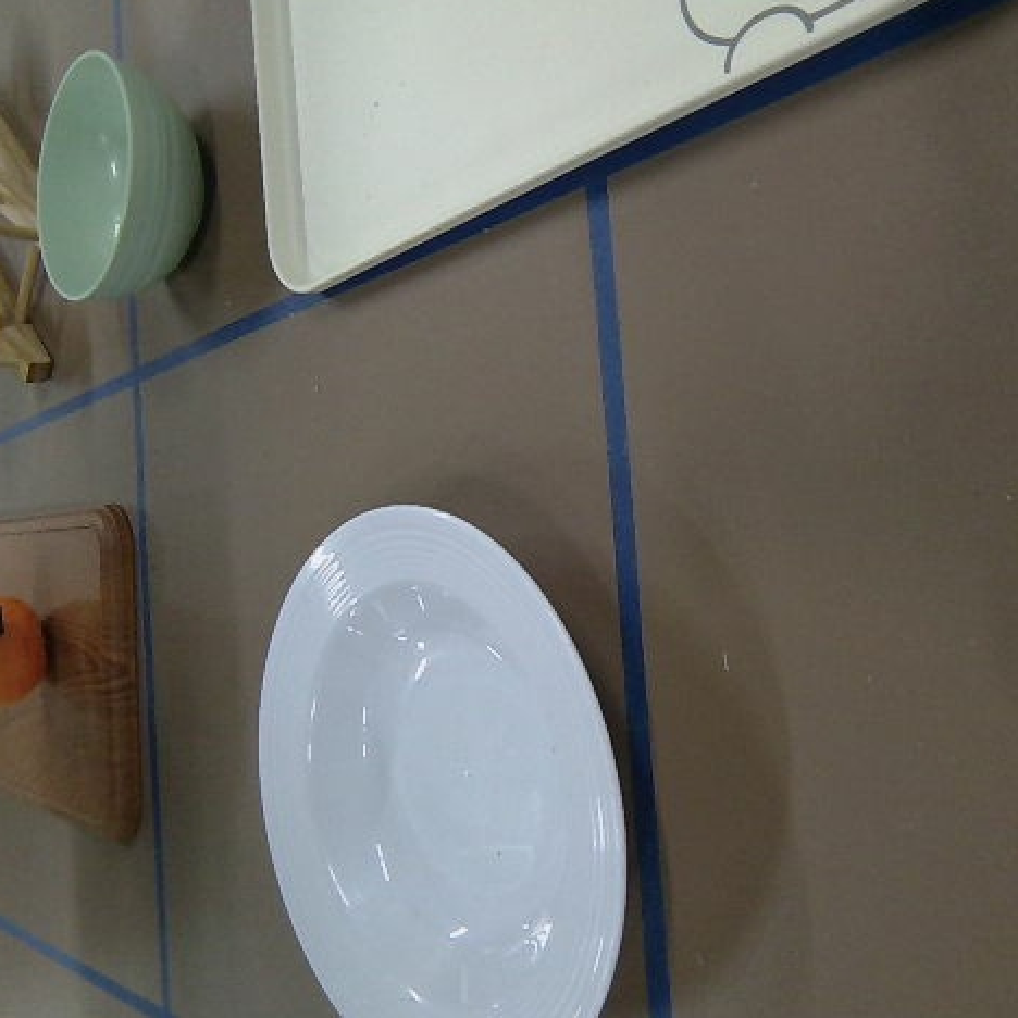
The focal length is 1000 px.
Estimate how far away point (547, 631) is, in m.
0.335
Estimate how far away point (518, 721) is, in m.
0.380
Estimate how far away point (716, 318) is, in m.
0.327
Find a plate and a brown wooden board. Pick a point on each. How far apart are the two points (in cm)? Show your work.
Plate: at (444, 818), depth: about 41.1 cm
Brown wooden board: at (61, 747), depth: about 69.4 cm
Gap in the image plane: about 30.4 cm
Depth gap = 69.4 - 41.1 = 28.3 cm
Straight-line distance = sqrt(gap in the image plane^2 + depth gap^2) = sqrt(30.4^2 + 28.3^2) = 41.5 cm
